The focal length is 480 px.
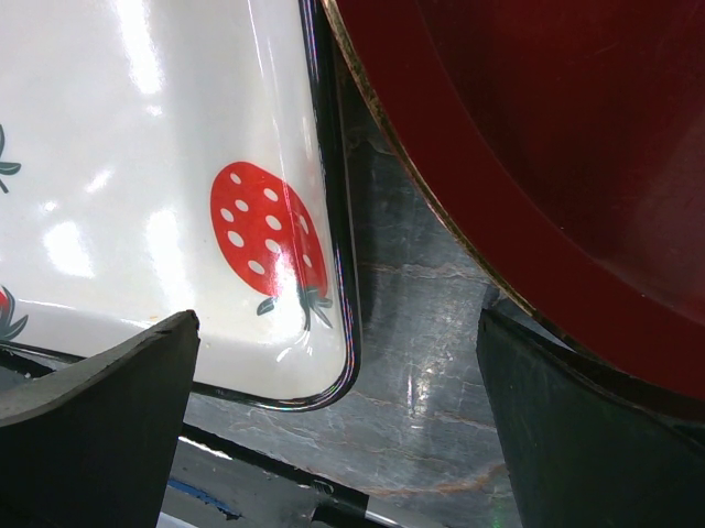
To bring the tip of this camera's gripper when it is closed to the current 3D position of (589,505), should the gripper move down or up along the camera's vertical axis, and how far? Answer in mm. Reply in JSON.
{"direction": "down", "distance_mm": 24}

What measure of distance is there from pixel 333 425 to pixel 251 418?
4.5cm

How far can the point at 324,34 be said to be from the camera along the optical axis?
102 millimetres

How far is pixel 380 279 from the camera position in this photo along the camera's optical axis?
0.155m

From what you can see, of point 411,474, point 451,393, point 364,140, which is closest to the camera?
point 364,140

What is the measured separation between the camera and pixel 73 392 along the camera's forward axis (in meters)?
0.082

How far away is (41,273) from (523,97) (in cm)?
20.7

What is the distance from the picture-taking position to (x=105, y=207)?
6.66 inches

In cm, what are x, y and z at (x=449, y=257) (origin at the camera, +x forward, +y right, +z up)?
(14.2, 2.9, 0.2)

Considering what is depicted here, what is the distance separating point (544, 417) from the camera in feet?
0.329

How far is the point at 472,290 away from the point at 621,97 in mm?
66

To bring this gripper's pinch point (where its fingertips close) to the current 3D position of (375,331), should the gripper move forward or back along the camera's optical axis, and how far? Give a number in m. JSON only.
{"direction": "forward", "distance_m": 0.020}

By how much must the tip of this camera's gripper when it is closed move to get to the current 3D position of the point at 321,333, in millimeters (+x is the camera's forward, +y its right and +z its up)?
(19, -6, -7)

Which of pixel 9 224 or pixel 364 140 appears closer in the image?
pixel 364 140

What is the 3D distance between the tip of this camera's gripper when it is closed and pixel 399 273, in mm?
24

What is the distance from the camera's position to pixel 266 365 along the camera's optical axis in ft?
0.616

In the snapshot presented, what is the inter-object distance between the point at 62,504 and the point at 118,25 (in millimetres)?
116

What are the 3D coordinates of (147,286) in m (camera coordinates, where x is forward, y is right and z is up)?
(0.190, -0.083, -0.009)

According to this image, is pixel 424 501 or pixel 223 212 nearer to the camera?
pixel 223 212

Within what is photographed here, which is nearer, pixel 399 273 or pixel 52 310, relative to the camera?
pixel 399 273

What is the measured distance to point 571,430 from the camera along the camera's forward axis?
8.9cm

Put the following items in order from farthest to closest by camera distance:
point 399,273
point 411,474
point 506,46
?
point 411,474 > point 399,273 > point 506,46

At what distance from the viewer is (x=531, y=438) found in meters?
0.107

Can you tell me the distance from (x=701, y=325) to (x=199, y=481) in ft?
0.908

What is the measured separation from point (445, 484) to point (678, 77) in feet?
0.603

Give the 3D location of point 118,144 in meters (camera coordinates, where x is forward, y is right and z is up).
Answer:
(0.150, -0.075, 0.038)

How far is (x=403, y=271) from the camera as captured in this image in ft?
0.492
